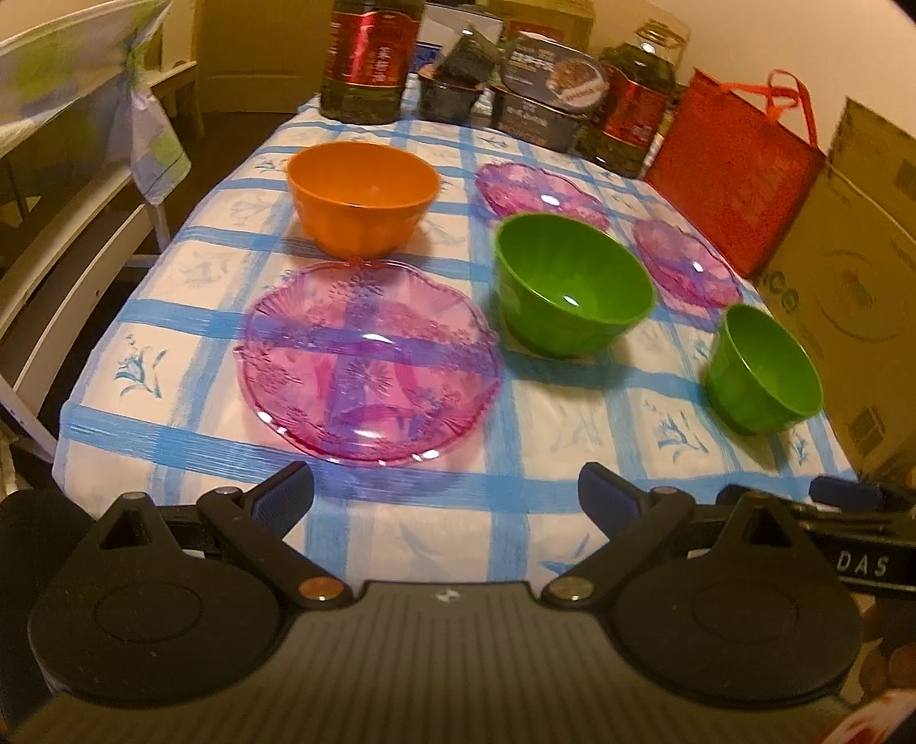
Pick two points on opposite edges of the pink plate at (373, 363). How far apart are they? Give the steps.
Physical size ≈ 17.6 cm
Edge pixels: (239, 365), (501, 360)
Apparent size = sqrt((501 - 239)^2 + (365 - 360)^2) = 262 px
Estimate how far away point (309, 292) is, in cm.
32.2
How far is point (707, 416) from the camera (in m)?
0.359
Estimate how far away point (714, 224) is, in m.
0.641
